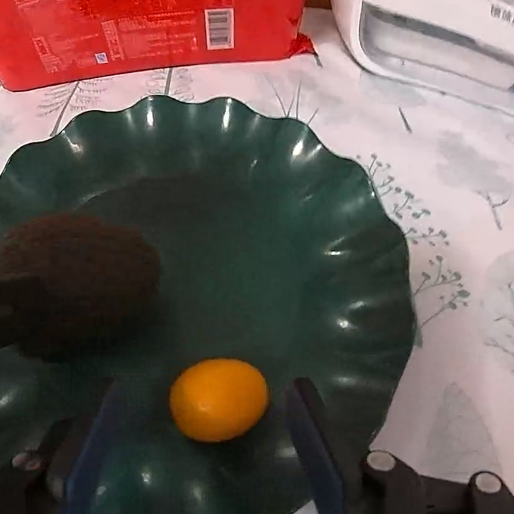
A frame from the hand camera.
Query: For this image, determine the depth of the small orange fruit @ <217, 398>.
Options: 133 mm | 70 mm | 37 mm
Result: 133 mm
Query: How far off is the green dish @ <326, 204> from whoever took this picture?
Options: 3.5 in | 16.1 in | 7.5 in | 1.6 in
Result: 7.5 in
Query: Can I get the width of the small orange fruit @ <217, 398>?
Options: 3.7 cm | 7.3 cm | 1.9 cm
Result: 3.7 cm
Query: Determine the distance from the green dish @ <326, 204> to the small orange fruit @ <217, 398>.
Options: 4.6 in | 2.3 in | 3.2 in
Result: 4.6 in
